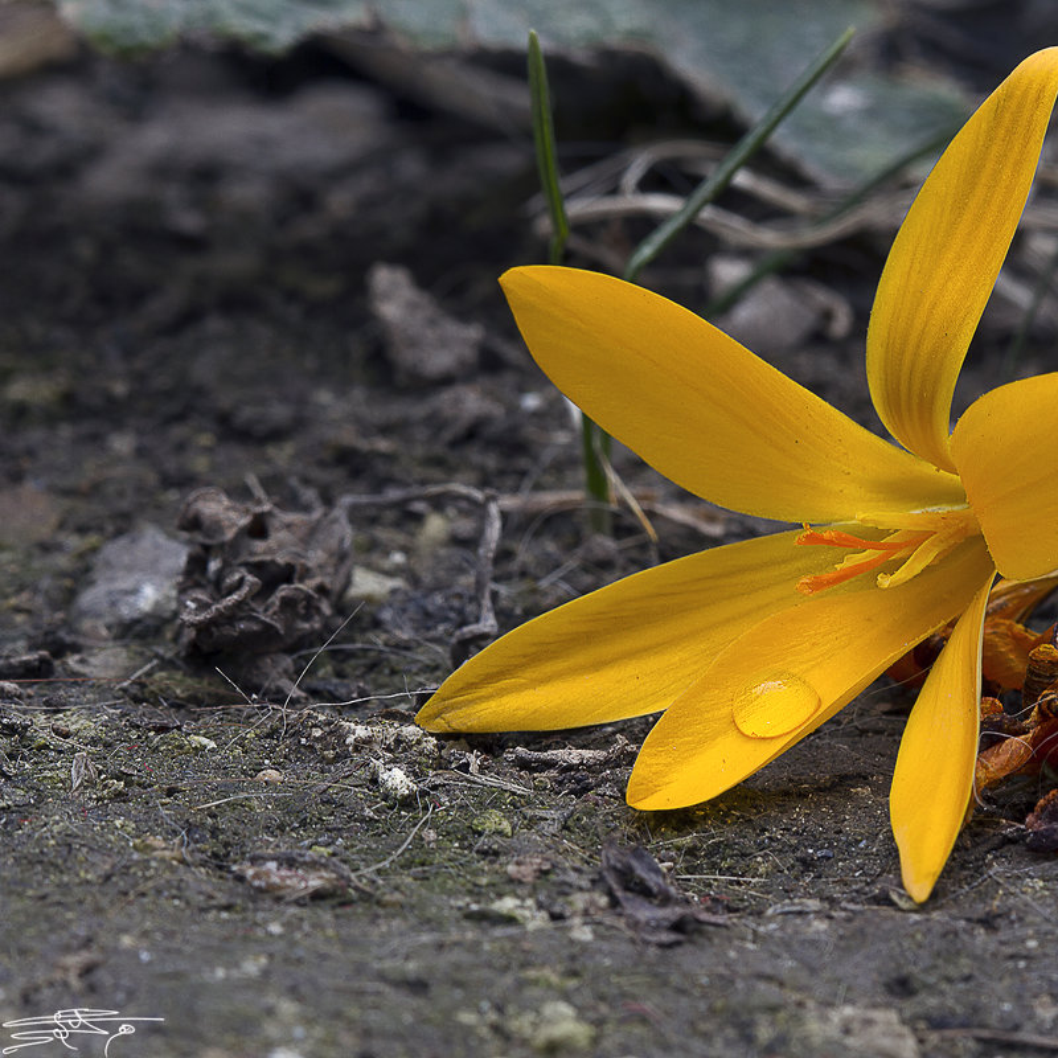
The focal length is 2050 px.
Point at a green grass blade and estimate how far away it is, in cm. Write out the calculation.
Position in the image: (730, 162)
Edge pixels: (626, 277), (851, 29)
Size in the image = √((851 − 626)² + (277 − 29)²) = 335 px
Real size ≈ 2.9 cm
Depth = focal length × real size ÷ size in the image = 2050 × 2.9 ÷ 335 = 17.7 cm
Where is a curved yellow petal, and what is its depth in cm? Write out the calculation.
Position in the image: (708, 404)
Edge pixels: (501, 286), (952, 501)
Size in the image = √((952 − 501)² + (501 − 286)²) = 500 px
Real size ≈ 3.9 cm
Depth = focal length × real size ÷ size in the image = 2050 × 3.9 ÷ 500 = 16.0 cm
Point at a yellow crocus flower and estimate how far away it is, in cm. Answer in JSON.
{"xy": [836, 479], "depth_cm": 16.8}
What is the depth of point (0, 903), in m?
0.138
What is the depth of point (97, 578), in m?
0.187
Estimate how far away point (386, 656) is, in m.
0.179
